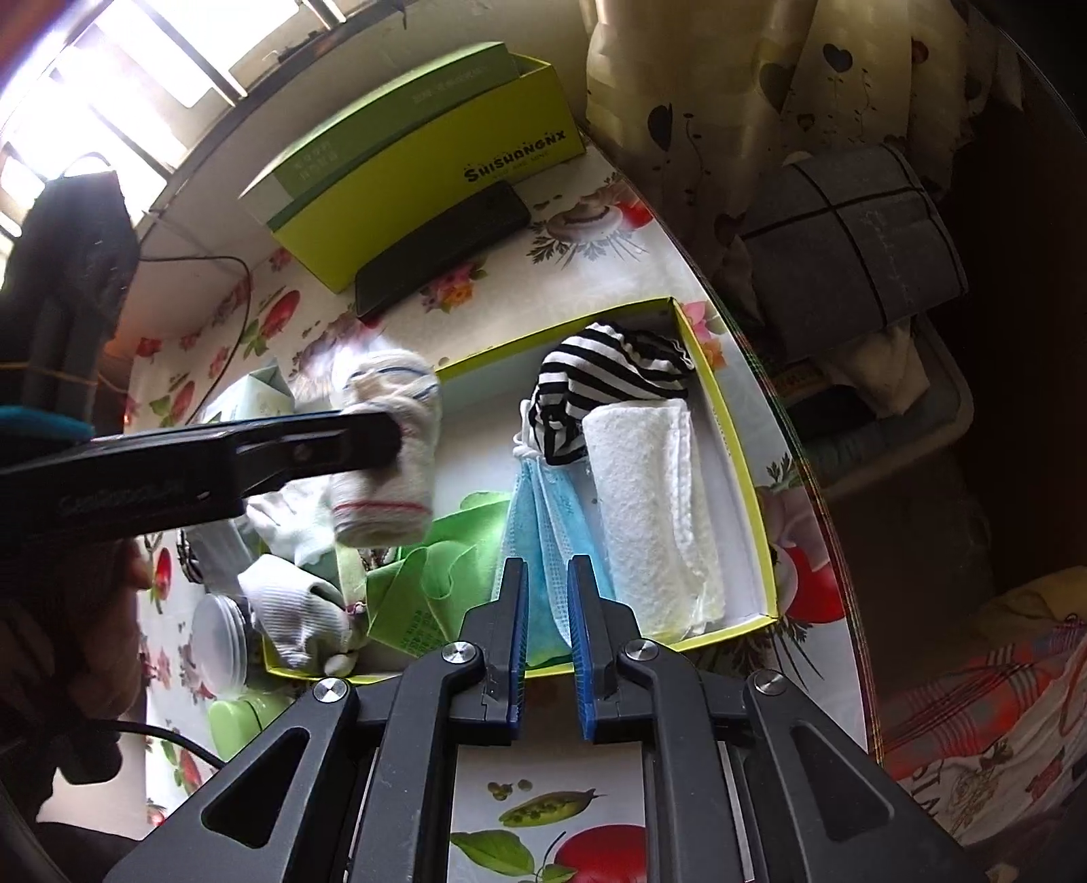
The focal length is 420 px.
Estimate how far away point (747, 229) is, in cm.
38.2
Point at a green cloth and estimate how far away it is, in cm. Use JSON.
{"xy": [420, 596], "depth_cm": 17.8}
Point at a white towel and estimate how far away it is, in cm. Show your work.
Pixel: (643, 452)
Edges: (603, 530), (708, 510)
Apparent size = sqrt((708 - 603)^2 + (530 - 510)^2) = 107 px
Real size: about 4.4 cm
Depth = focal length * real size / apparent size = 420 * 4.4 / 107 = 17.3 cm
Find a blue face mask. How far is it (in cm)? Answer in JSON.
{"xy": [545, 522], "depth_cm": 16.9}
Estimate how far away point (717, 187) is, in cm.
30.3
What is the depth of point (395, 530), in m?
0.134
